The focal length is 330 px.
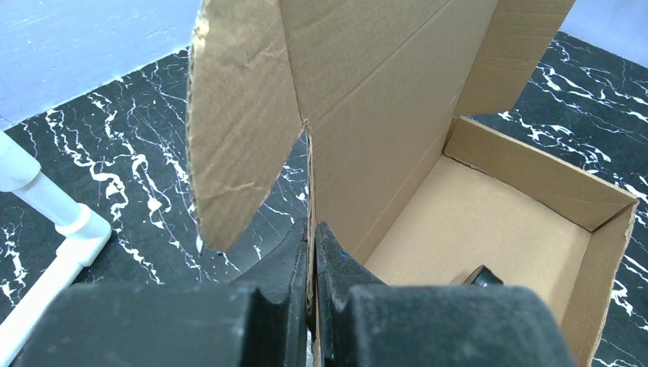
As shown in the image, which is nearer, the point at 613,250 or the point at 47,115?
the point at 613,250

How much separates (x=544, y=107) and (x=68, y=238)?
0.605m

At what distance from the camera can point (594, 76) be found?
1.617ft

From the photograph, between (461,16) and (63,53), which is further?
(63,53)

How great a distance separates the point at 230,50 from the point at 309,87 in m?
0.038

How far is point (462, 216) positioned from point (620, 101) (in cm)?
32.5

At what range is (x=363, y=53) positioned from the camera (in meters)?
0.129

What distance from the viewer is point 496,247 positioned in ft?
1.126

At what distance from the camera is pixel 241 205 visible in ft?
0.304

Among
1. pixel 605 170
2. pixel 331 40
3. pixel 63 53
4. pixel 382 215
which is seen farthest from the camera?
pixel 63 53

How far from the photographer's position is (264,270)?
0.287 feet

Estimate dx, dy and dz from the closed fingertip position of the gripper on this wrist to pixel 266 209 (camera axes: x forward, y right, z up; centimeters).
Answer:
(22.9, -5.7, -0.8)

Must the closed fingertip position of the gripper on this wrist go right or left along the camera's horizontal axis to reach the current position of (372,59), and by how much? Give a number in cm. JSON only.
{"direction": "right", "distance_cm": 2.5}

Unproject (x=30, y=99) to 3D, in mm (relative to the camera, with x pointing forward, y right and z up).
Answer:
(458, -404, 123)

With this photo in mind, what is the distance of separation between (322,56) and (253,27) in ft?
0.115

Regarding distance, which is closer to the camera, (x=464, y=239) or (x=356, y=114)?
(x=356, y=114)

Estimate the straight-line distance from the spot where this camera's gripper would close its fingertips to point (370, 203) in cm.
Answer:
9.9

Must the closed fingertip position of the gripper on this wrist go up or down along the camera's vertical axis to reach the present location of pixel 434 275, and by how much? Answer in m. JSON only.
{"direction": "down", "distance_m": 0.071}

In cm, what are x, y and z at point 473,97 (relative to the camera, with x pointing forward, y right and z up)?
(32.6, 15.4, 8.9)

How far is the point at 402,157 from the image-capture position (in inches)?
9.94

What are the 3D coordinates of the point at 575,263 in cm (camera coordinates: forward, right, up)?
(33.2, 26.1, -7.8)

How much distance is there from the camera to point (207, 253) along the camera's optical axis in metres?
0.350

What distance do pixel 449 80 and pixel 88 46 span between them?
1.609 ft

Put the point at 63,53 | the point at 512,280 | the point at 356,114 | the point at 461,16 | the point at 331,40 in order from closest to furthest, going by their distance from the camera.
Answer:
the point at 331,40
the point at 356,114
the point at 461,16
the point at 512,280
the point at 63,53

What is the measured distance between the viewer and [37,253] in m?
0.353

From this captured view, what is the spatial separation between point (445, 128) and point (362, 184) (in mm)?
192

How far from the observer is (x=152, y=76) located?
513 mm
